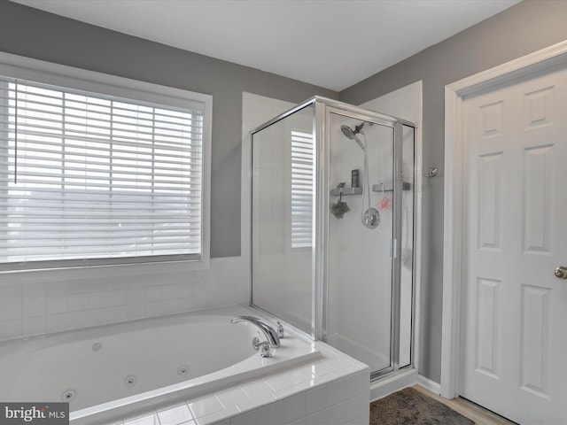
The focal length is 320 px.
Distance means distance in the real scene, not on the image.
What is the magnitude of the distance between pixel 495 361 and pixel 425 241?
81 cm

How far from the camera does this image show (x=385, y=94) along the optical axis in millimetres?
2576

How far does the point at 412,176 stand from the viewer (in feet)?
7.49

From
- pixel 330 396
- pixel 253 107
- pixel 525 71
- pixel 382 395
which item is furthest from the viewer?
pixel 253 107

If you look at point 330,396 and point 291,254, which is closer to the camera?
point 330,396

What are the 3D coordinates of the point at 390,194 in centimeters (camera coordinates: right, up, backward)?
(73, 12, -219)

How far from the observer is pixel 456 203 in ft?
6.75

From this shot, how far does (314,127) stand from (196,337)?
1.58 meters

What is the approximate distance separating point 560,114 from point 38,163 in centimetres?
288

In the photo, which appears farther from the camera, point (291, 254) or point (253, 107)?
point (253, 107)

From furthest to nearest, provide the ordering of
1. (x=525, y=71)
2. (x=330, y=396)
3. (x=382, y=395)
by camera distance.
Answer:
(x=382, y=395) > (x=525, y=71) > (x=330, y=396)

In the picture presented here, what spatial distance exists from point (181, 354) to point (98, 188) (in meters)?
1.20

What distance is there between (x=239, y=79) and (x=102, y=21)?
0.97 meters

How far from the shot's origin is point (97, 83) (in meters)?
2.03

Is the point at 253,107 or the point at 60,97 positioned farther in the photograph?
the point at 253,107

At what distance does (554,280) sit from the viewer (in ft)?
5.49

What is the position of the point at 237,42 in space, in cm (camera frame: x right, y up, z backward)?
(-32, 118, -222)

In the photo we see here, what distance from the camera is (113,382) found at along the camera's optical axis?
1.88 meters

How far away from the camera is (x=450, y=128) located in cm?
207

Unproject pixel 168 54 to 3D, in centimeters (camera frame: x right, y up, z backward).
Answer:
(-81, 112, -228)

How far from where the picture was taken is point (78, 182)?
78.2 inches

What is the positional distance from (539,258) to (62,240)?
2.73 m

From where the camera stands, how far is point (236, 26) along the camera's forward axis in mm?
2037
